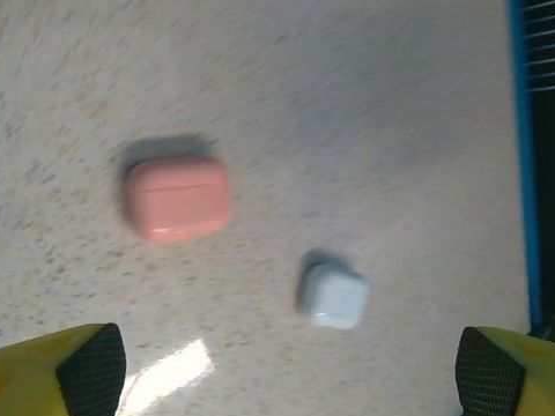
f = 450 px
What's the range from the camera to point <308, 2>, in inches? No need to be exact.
Estimated at 13 in.
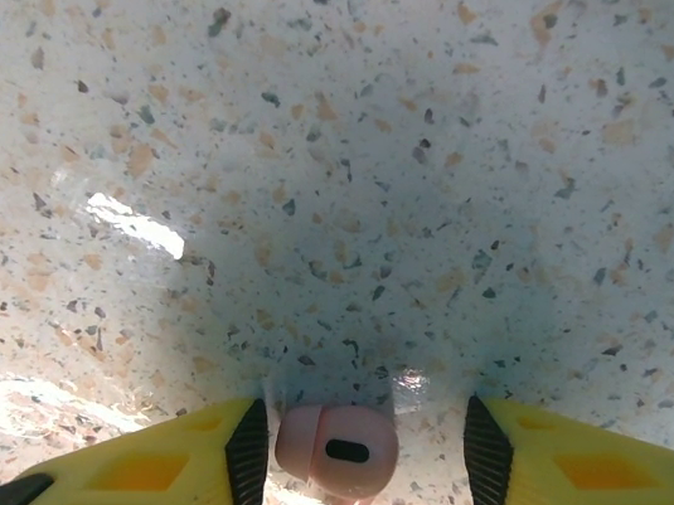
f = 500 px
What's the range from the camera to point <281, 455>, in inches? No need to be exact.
Estimated at 3 in.
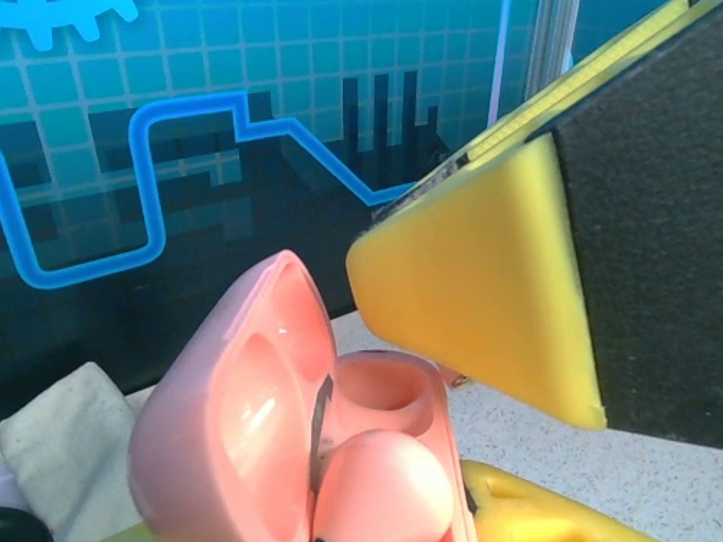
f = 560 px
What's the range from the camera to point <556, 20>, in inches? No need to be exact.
Estimated at 29 in.
